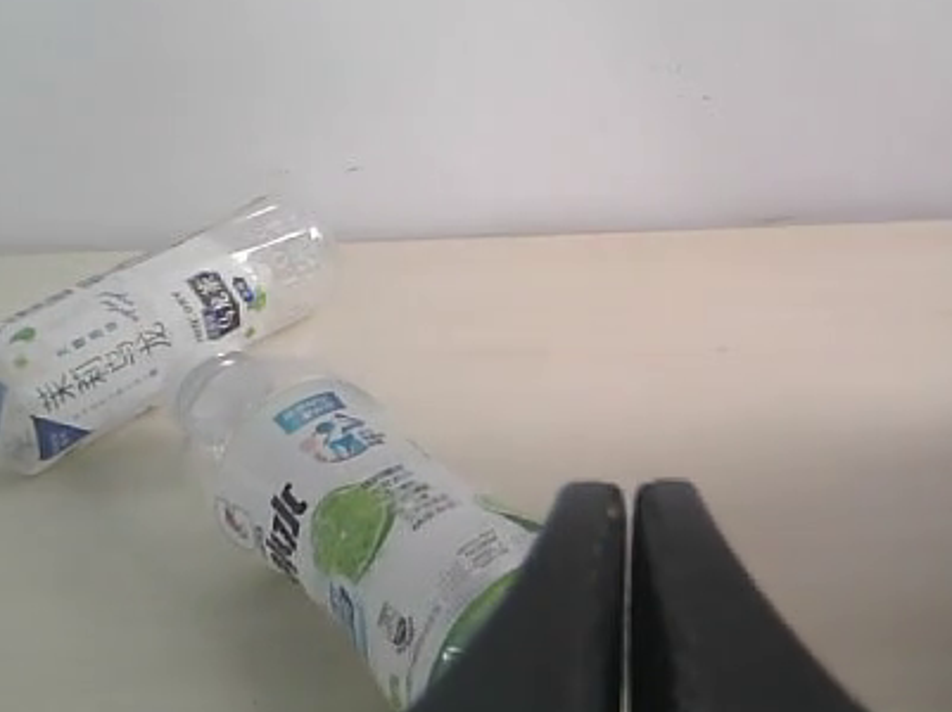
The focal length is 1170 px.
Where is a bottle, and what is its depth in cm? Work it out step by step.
Position in the image: (91, 357)
Endpoints: (73, 286), (137, 414)
Size in pixels = √((137 - 73)² + (414 - 286)²) = 143 px
Actual size ≈ 5.9 cm
Depth = focal length × actual size / size in pixels = 1170 × 5.9 / 143 = 48.3 cm
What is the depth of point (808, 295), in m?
0.610
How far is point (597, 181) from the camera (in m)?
0.686
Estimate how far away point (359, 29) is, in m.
0.630
